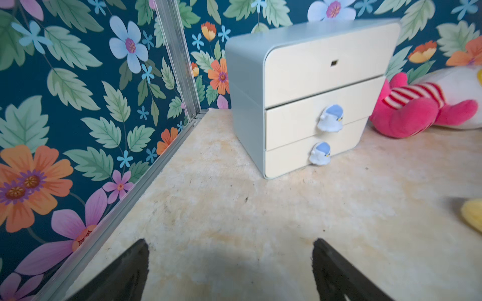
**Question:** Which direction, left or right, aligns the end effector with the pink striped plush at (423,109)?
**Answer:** Right, no doubt.

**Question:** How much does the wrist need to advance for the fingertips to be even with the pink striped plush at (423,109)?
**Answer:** 0.175 metres forward.

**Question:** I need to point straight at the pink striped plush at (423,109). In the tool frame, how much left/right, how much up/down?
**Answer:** It's 0.264 metres right and 0.029 metres up in the gripper's frame.

